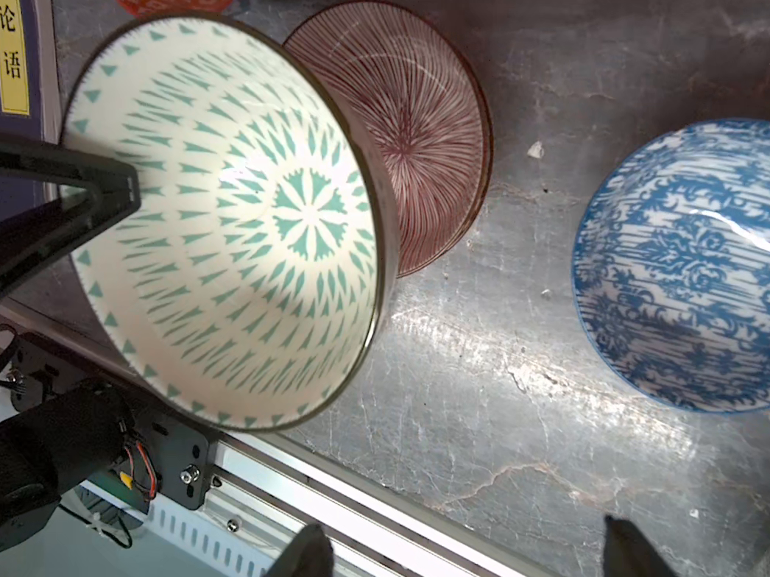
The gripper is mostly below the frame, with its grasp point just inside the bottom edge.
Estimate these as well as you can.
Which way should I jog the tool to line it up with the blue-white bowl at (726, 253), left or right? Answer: right
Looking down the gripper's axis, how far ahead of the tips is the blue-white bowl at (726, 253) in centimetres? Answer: 16.4
